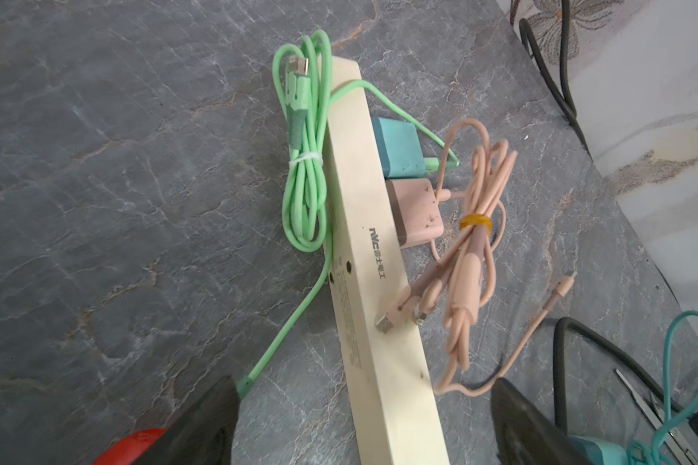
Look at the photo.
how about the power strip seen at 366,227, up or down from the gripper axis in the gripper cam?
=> up
